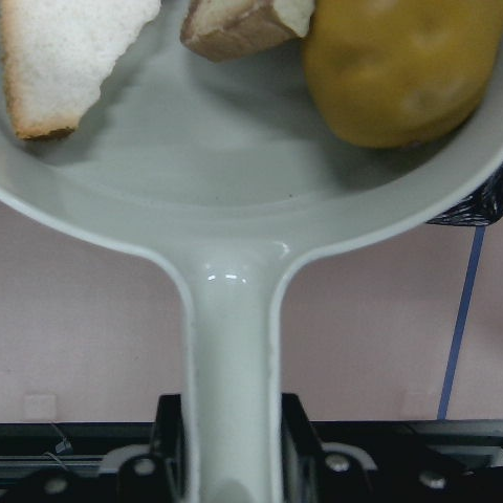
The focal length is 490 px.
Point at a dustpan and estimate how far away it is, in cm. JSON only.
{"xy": [200, 209], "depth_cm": 18.4}
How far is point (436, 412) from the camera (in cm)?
50.2
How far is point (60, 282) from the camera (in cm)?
43.2
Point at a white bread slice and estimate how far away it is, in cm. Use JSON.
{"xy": [66, 59], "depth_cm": 17.5}
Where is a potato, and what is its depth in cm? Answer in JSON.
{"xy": [399, 74], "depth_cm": 14.8}
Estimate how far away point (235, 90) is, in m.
0.193
